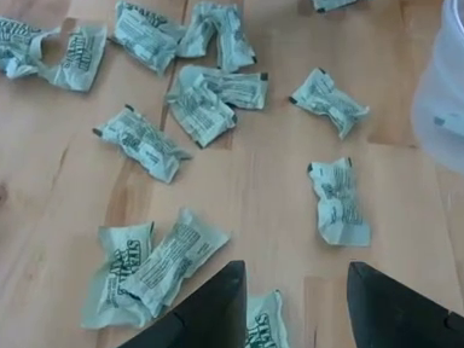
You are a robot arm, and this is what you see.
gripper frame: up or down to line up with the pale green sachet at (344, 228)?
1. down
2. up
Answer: 1.
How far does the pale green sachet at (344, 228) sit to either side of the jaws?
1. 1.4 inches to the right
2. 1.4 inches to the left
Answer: 1.
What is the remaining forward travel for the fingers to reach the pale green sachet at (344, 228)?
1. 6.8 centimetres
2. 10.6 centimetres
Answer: 2.
